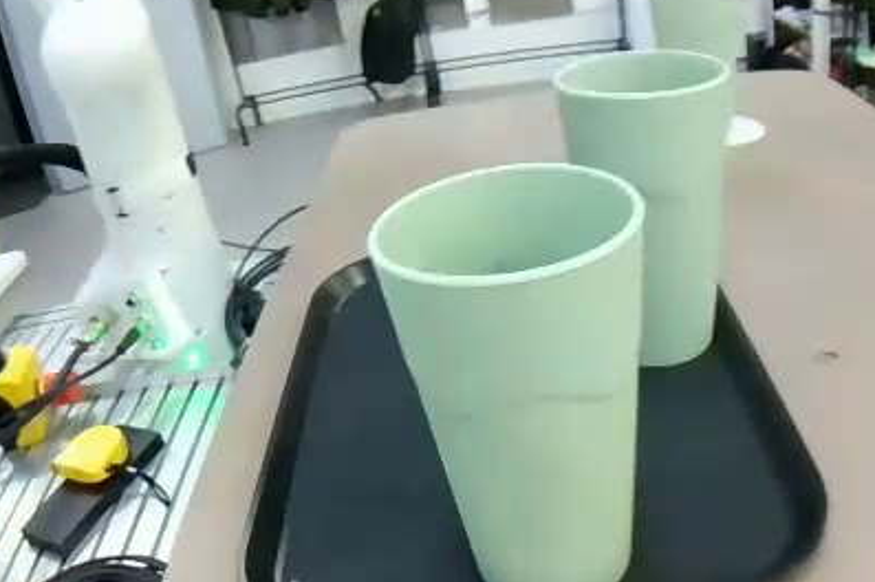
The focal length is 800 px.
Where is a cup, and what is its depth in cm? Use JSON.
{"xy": [558, 360], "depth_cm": 23.2}
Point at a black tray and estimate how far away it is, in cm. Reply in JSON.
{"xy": [358, 525], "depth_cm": 37.2}
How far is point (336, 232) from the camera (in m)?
0.65
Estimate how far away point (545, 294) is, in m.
0.22
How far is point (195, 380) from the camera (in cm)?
76.9
